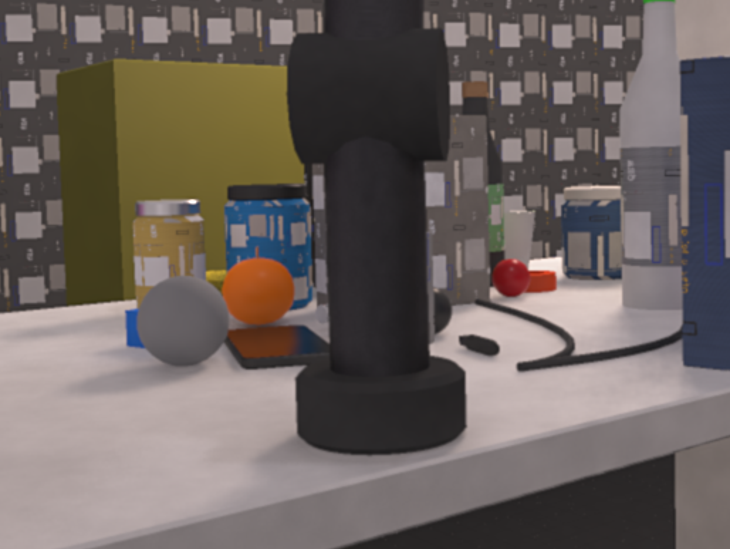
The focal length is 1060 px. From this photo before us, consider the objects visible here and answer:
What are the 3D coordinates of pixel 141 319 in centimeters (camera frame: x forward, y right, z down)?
(74.5, -15.4, 3.1)

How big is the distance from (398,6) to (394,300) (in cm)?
14.4

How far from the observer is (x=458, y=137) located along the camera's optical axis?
102.6 centimetres

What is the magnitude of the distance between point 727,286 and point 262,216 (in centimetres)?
48.8

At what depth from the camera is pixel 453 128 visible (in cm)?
102.4

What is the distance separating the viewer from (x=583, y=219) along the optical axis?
1212 millimetres

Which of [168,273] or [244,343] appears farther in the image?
[168,273]

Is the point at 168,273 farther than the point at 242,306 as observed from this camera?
Yes

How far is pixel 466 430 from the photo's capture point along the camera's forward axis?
0.551 meters

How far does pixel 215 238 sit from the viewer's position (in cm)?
208.6

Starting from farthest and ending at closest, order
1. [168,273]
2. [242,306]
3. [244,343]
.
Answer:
[168,273] > [242,306] > [244,343]

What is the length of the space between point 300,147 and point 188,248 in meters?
0.523

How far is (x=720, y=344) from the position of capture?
676 millimetres

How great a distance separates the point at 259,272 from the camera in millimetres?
931

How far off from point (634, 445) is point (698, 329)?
0.466ft

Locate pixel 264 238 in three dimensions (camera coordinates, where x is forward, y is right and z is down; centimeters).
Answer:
(102.3, -9.6, -3.5)

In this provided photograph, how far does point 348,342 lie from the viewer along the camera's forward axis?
52.5cm
